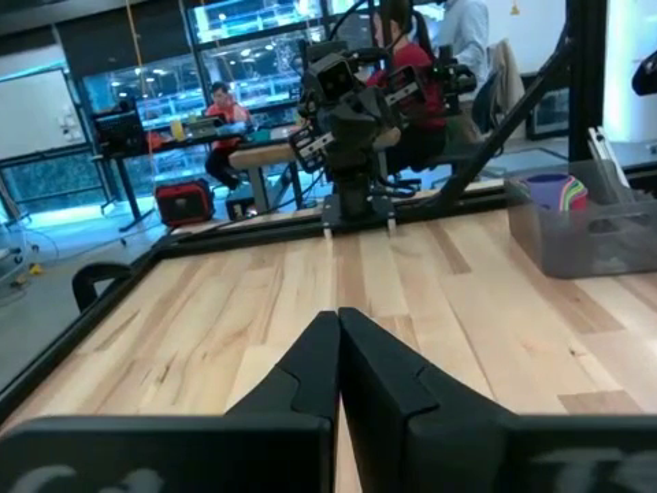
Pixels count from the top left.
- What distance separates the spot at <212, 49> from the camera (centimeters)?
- Looks like 386.4 centimeters.
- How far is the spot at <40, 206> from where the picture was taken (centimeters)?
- Approximately 417.5 centimeters.
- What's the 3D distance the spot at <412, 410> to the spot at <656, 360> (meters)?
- Looks like 0.393 meters.
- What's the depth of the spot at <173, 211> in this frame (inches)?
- 146.8 inches from the camera.
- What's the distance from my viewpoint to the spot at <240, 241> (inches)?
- 30.9 inches or so.
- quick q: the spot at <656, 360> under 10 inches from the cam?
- No.
